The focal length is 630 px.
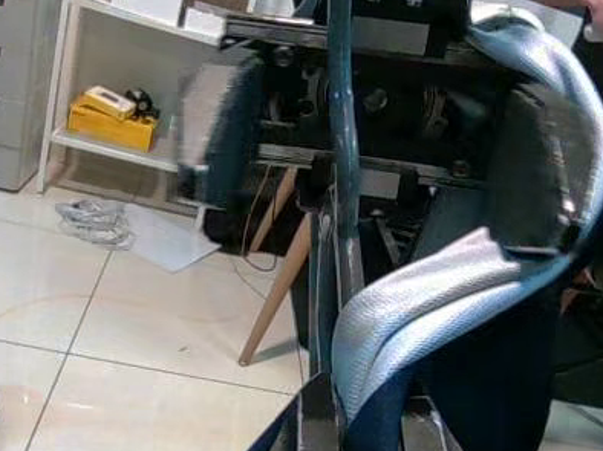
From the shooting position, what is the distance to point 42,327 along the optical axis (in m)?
1.387

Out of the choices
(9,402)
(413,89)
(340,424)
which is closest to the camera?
(340,424)

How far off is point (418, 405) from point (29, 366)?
1348mm

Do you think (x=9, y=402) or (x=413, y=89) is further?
(x=9, y=402)

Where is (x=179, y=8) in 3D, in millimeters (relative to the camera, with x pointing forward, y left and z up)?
(1773, 341, 607)

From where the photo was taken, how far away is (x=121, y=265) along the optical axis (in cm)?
172.4

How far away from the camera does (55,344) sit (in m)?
1.353

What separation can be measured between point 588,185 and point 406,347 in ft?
0.116

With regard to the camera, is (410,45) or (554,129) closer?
(554,129)

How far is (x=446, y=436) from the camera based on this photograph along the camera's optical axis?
0.077 metres

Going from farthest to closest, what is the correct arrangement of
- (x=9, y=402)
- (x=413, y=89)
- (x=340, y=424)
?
1. (x=9, y=402)
2. (x=413, y=89)
3. (x=340, y=424)

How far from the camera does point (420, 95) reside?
0.525 ft

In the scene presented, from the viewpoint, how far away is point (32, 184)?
6.420ft

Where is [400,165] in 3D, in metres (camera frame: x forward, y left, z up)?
(0.164, -0.026, 0.015)

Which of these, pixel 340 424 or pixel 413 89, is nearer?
pixel 340 424

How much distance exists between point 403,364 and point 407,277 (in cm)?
1.4

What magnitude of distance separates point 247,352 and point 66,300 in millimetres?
459

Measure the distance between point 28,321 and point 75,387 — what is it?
227 mm

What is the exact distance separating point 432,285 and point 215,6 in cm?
187.3

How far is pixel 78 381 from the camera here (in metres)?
1.278

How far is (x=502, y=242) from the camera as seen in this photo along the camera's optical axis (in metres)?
0.091

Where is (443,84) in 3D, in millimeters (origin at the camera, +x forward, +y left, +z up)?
(157, -36, 35)

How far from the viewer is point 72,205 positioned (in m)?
1.898
